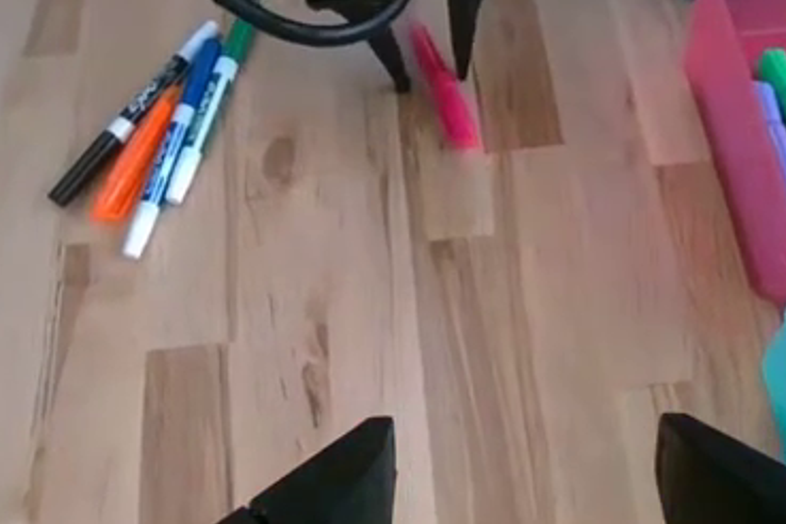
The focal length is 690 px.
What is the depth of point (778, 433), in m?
0.315
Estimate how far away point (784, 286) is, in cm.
31.2
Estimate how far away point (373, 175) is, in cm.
36.6
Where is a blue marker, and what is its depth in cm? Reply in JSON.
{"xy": [165, 165], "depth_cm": 35.9}
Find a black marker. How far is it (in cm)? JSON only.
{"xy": [111, 139], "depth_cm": 36.5}
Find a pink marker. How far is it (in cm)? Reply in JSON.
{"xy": [459, 120], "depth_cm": 37.5}
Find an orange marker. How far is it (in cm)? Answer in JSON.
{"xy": [122, 186], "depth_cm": 35.3}
